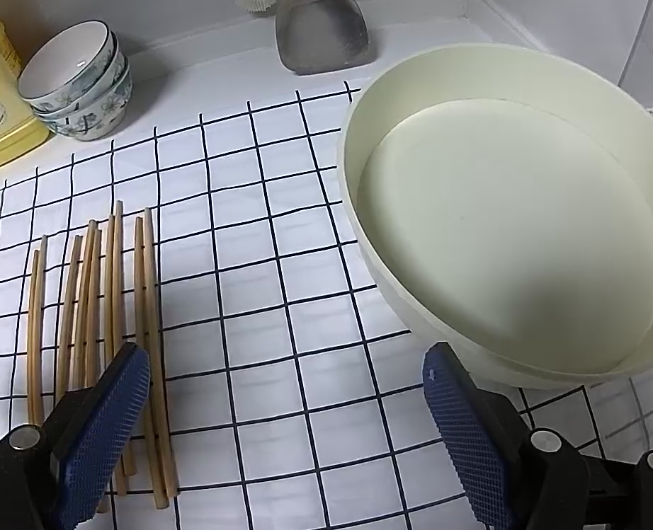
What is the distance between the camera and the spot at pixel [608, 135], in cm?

Roughly 32.6 cm from the viewpoint.

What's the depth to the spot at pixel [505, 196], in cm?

31.4 cm from the camera.

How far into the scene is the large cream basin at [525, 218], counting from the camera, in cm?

30.4 cm or so.

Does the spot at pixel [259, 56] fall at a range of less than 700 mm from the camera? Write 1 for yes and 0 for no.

1

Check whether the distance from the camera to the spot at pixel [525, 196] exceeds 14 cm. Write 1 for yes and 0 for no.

1

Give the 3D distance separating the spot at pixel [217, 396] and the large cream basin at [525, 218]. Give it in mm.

Roughly 256 mm in a straight line.

